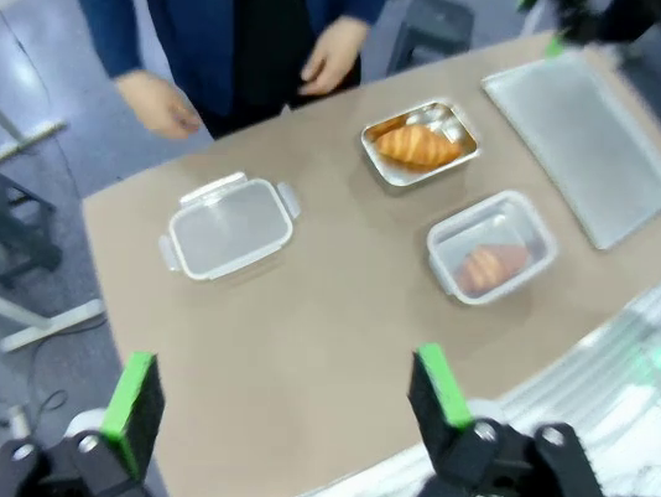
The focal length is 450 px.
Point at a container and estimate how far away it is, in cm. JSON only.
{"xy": [505, 218], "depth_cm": 68.5}
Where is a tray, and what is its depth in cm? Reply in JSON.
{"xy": [444, 119], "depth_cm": 75.2}
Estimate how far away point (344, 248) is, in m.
0.70
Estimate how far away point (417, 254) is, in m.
0.69
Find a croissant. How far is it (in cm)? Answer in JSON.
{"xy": [412, 144], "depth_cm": 71.6}
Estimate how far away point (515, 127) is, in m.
0.77
